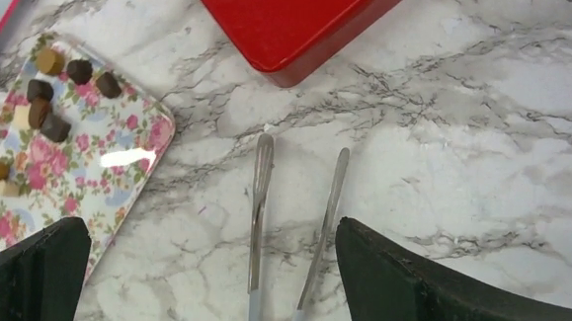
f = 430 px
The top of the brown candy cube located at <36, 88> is 2.1 cm above the table.
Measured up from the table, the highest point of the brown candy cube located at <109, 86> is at 2.5 cm.
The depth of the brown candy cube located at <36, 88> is 48.8 cm.
